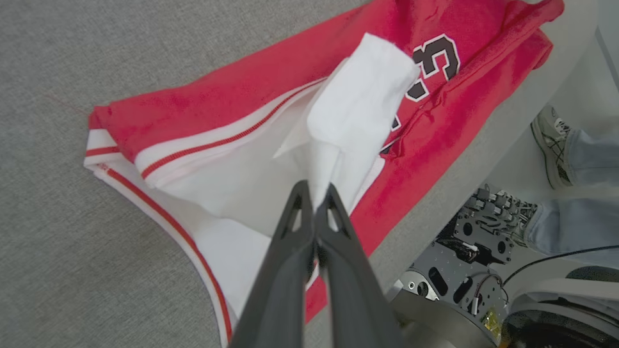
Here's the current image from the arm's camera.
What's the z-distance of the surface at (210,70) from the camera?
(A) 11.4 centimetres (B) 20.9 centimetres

(B) 20.9 centimetres

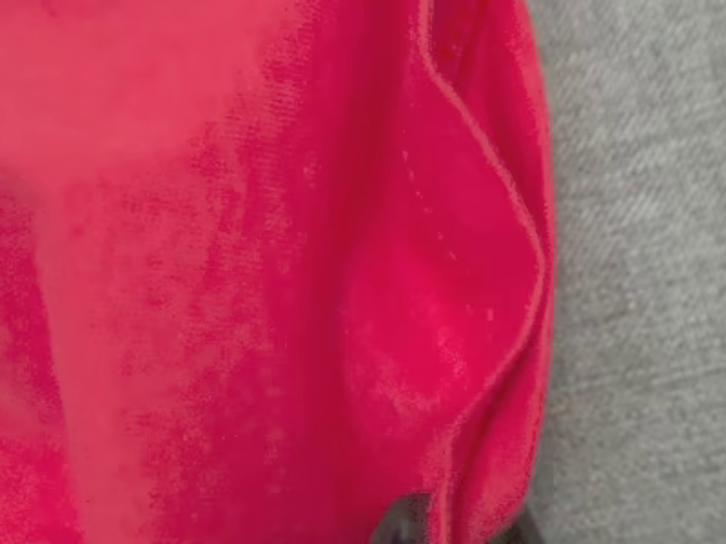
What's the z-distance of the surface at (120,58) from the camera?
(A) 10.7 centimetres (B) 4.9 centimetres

(A) 10.7 centimetres

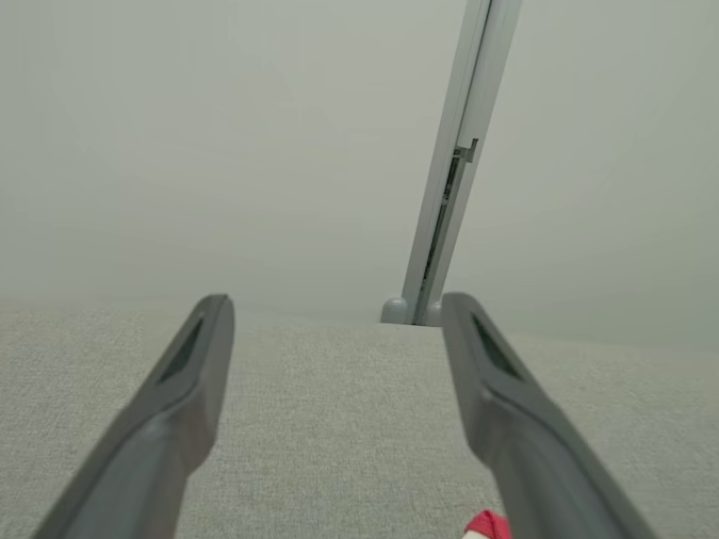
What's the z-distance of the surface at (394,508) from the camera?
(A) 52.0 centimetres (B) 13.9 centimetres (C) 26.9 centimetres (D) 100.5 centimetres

(C) 26.9 centimetres

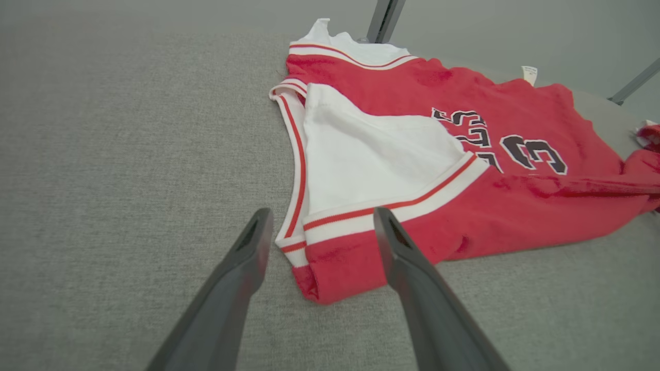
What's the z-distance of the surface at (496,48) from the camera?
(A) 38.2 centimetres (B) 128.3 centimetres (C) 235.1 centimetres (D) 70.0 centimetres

(D) 70.0 centimetres

